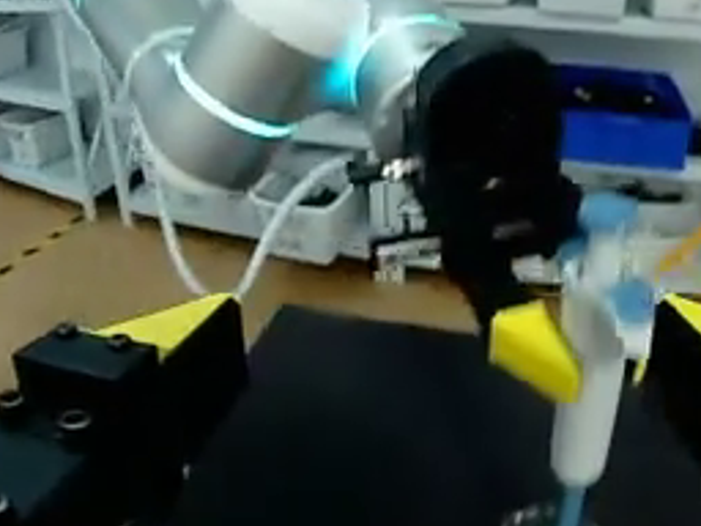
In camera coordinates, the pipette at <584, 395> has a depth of 20.0 centimeters.
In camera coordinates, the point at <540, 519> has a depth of 32.6 centimeters.
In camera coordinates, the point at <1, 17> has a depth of 274.1 centimeters.
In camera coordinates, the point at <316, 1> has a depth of 34.7 centimeters.
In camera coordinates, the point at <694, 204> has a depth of 174.9 centimeters.
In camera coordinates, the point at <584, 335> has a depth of 18.5 centimeters.
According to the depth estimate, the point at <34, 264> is 212.4 centimeters from the camera.
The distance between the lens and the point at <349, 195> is 189.3 centimeters.
